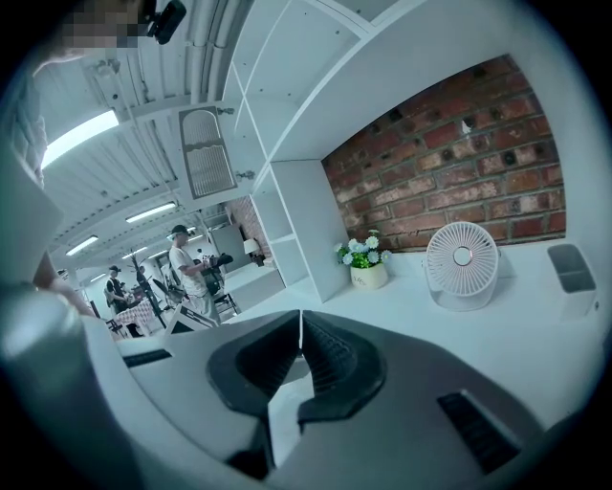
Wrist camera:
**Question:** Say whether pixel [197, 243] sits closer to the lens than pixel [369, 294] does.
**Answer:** no

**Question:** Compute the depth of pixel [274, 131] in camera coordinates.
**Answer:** approx. 43.7 cm

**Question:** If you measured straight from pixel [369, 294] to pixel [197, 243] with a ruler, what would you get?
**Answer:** approx. 403.4 cm

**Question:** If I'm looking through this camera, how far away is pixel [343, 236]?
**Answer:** approx. 56.1 cm

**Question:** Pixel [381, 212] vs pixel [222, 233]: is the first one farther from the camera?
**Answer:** no

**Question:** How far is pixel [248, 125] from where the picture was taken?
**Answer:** approx. 55.8 cm

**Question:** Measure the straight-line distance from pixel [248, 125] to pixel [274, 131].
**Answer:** approx. 26.1 cm

